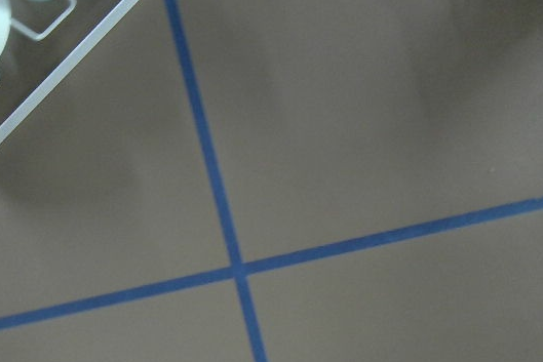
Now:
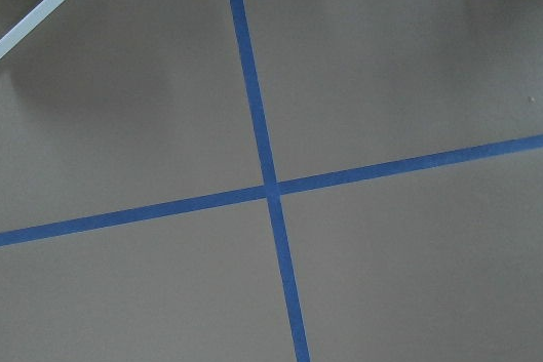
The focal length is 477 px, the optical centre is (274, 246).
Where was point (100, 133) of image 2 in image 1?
[76, 225]
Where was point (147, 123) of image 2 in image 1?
[119, 213]
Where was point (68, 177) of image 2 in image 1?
[49, 267]
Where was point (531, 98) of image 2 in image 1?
[490, 169]
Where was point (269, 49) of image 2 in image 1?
[230, 137]
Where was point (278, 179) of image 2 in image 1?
[244, 260]
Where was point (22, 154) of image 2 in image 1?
[7, 247]
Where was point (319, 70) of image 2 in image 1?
[279, 154]
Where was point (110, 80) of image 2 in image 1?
[83, 175]
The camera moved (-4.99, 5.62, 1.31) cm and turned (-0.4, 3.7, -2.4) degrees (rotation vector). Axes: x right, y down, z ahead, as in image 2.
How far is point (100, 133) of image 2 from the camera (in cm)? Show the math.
In image 1: (76, 225)
Lens distortion: small
Without the rotation = (76, 225) rotated by (0.4, -3.7, 2.4) degrees = (40, 212)
Disparity in y = 212 − 133 = 79 px
Pixels from centre = 212 − 246 = -34 px
Depth = (focal length × move down − pixels from centre × move ahead) / disparity = (477 × 5.62 − (-34) × 1.31) / 79 = (2680.74 − (-44.54)) / 79 = 2725.28 / 79 = 34.5 cm
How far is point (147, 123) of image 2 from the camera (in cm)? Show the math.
In image 1: (119, 213)
Lens distortion: small
Without the rotation = (119, 213) rotated by (0.4, -3.7, 2.4) degrees = (86, 202)
Disparity in y = 202 − 123 = 79 px
Pixels from centre = 202 − 246 = -44 px
Depth = (focal length × move down − pixels from centre × move ahead) / disparity = (477 × 5.62 − (-44) × 1.31) / 79 = (2680.74 − (-57.64)) / 79 = 2738.38 / 79 = 34.7 cm
